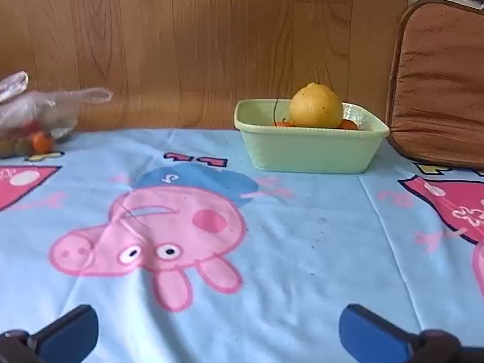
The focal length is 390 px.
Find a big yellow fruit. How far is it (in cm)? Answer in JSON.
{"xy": [316, 106], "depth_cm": 41.9}
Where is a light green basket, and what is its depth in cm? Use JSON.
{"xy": [276, 148], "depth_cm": 40.1}
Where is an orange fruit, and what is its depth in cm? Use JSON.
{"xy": [43, 144], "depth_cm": 50.0}
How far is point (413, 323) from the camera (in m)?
0.220
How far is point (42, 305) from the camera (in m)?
0.244
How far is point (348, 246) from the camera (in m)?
0.294
